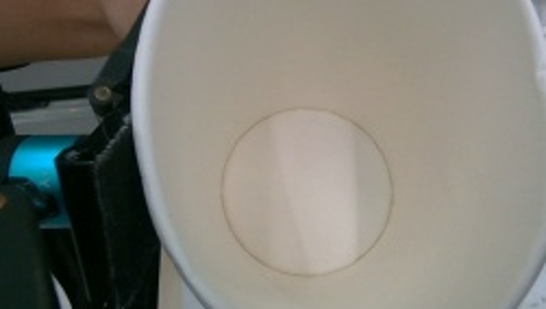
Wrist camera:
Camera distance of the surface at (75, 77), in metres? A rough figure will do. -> About 1.73 metres
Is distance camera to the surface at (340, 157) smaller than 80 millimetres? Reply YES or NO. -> NO
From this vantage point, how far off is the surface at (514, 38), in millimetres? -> About 87 millimetres
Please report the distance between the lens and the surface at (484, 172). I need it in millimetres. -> About 97 millimetres
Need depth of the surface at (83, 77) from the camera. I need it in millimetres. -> About 1725 millimetres
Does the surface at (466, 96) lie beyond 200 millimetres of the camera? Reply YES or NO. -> NO
